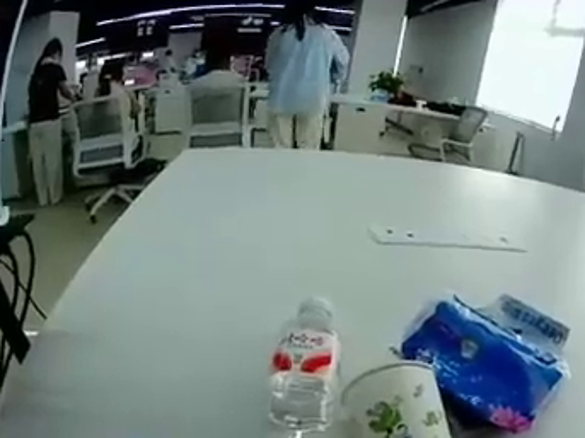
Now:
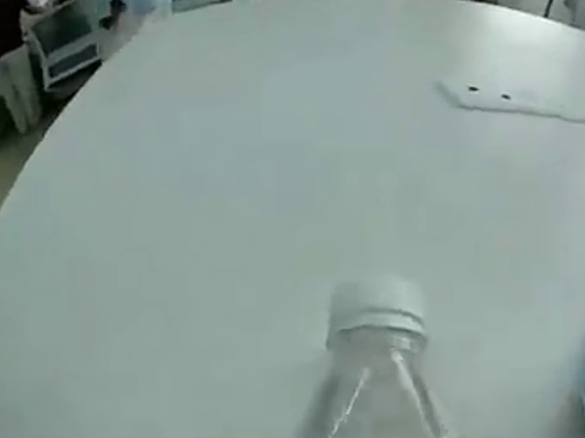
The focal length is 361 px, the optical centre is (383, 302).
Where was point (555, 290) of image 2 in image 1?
[399, 323]
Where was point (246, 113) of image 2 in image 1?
[253, 236]
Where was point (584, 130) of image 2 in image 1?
[458, 251]
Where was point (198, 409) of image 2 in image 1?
[221, 348]
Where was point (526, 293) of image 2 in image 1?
[381, 323]
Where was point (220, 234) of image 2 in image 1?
[239, 289]
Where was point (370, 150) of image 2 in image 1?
[316, 262]
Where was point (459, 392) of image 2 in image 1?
[338, 353]
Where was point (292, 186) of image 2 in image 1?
[275, 275]
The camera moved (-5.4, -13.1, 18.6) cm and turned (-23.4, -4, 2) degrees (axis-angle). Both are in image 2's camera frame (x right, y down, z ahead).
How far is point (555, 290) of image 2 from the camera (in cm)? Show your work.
Match in image 1: (399, 323)
Lens distortion: too large to triangulate
Depth ~ 18.6 cm
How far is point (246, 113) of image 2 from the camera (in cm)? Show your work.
Match in image 1: (253, 236)
Lens distortion: too large to triangulate
Depth ~ 25.3 cm
